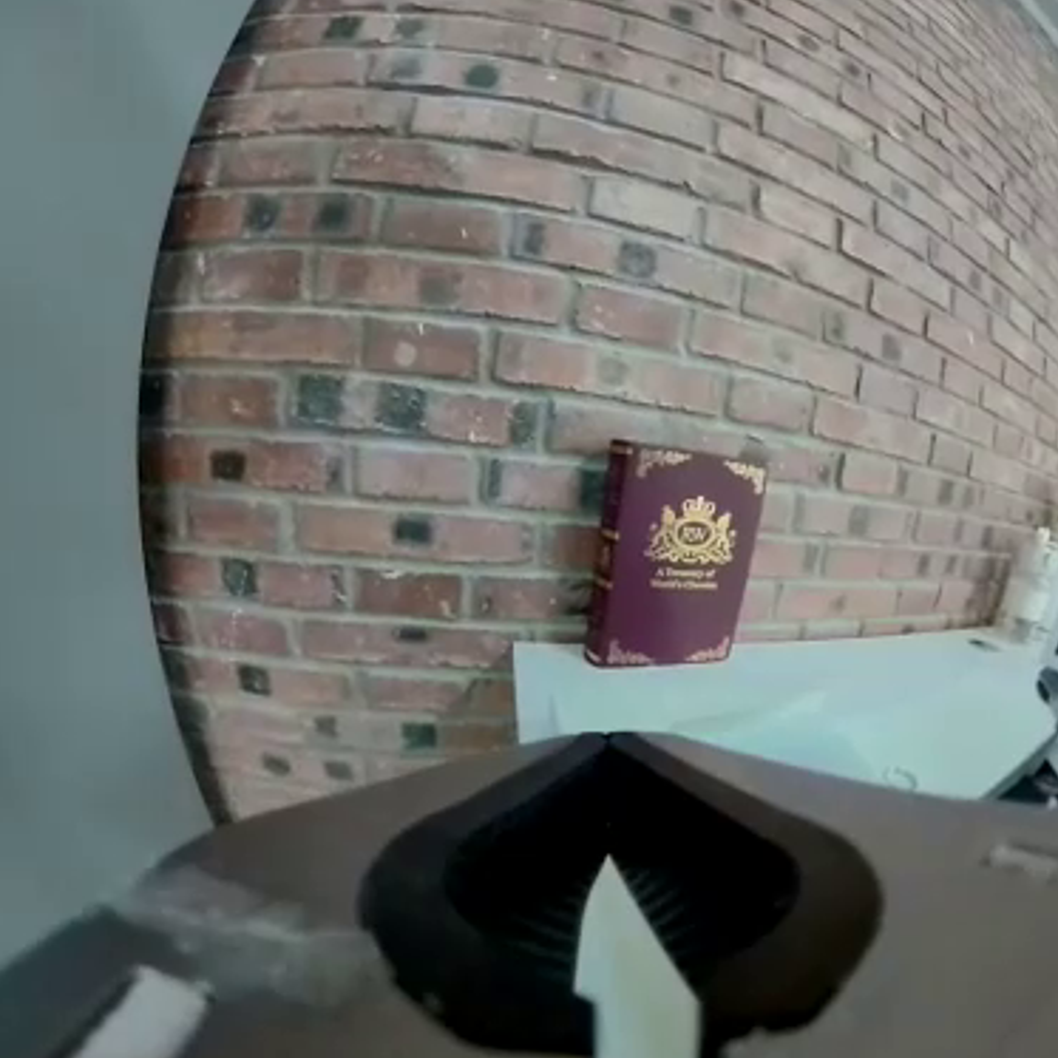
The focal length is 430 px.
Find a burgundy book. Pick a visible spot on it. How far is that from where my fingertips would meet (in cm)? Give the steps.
Where the fingertips would meet: at (621, 709), depth ≈ 11.0 cm
Burgundy book: at (679, 511), depth ≈ 39.2 cm
Forward = object depth - fingertip depth = 39.2 - 11.0 = 28.2 cm
Right of the fingertips ≈ 7.3 cm
Down from the fingertips ≈ -5.5 cm
Total distance = √(forward² + right² + down²) = √(28.2² + 7.3² + (-5.5)²) = 29.6 cm
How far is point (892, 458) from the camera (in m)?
0.508
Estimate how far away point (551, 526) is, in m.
0.418
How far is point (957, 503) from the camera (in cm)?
56.2
